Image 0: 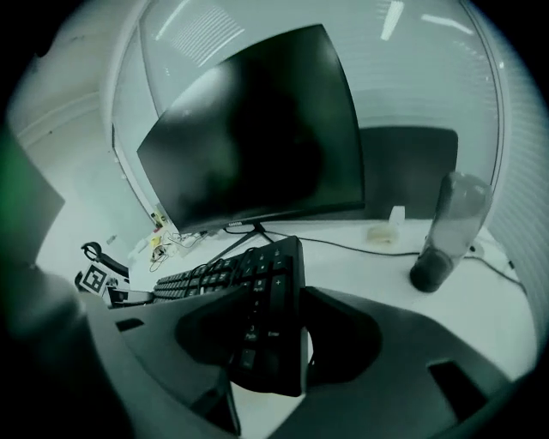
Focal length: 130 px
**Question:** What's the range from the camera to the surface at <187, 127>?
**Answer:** 0.219m, roughly.

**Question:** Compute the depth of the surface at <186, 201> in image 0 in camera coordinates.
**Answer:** Looks like 0.341m.

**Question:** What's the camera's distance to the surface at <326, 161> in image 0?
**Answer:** Roughly 0.201m.

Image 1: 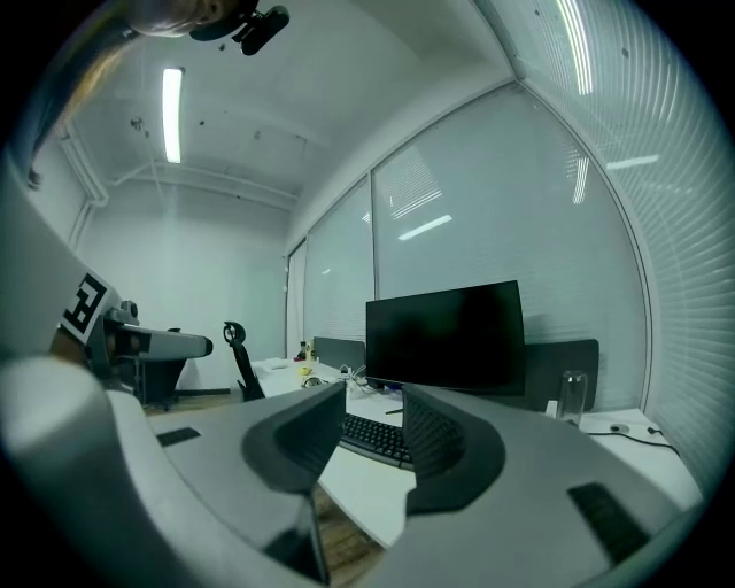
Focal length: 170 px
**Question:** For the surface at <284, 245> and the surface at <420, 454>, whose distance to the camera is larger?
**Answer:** It would be the surface at <284, 245>.

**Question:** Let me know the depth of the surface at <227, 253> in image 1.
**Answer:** The camera is 2.393m from the surface at <227, 253> in image 1.

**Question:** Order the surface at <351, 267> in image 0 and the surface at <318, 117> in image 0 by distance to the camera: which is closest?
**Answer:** The surface at <318, 117> in image 0 is closer.

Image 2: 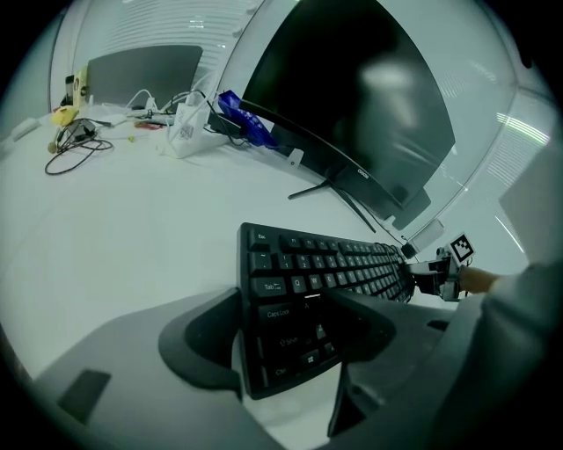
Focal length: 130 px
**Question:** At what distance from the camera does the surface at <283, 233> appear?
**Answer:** 0.128m.

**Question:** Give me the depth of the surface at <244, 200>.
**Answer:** 0.195m or so.

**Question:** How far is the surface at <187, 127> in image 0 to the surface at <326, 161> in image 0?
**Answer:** Estimated: 0.303m.

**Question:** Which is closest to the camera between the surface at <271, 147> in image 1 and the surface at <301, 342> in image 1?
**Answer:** The surface at <301, 342> in image 1 sits closer.

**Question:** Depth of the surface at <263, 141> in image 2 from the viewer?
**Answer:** Its depth is about 0.309m.

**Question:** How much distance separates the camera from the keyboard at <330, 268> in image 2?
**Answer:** Roughly 0.129m from the viewpoint.

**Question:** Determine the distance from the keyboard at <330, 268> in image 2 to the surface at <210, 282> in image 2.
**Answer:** Estimated: 0.116m.

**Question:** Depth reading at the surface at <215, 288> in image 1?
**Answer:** About 2.196m from the camera.

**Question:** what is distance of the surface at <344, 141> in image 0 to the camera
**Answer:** It's roughly 0.176m from the lens.

